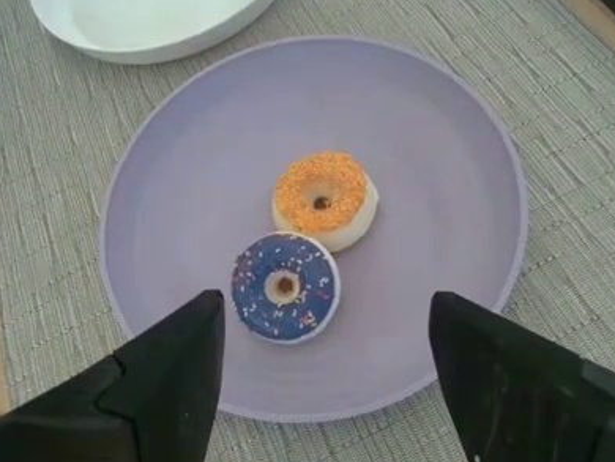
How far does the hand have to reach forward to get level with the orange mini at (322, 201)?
5.4in
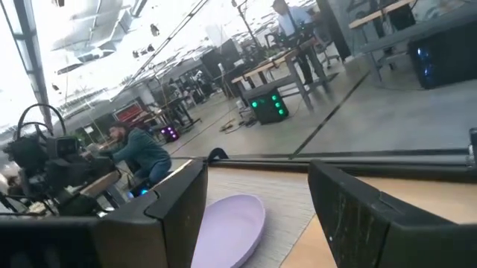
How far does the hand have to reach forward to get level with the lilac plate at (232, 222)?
10.6in
